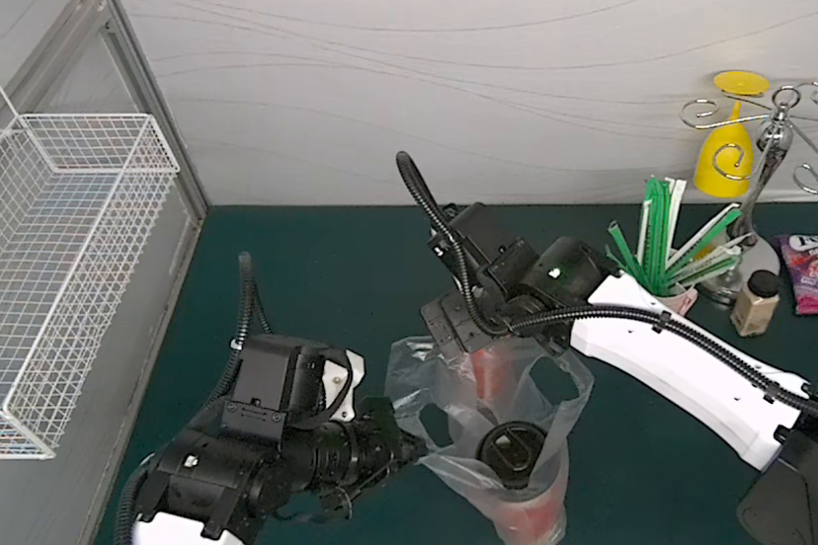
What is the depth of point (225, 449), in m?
0.504
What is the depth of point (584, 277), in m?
0.596
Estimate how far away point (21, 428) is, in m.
0.564
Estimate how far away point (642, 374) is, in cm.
56.4
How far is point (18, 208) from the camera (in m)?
0.772
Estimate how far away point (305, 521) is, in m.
0.584
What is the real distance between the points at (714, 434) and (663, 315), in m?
0.104
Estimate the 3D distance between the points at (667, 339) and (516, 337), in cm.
12.1
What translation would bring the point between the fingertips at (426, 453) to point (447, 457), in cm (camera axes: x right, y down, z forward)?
2.2, 0.1, -1.2
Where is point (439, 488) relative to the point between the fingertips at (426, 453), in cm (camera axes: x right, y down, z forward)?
1.5, 3.0, -1.5
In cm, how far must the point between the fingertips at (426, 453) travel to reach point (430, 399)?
6.9
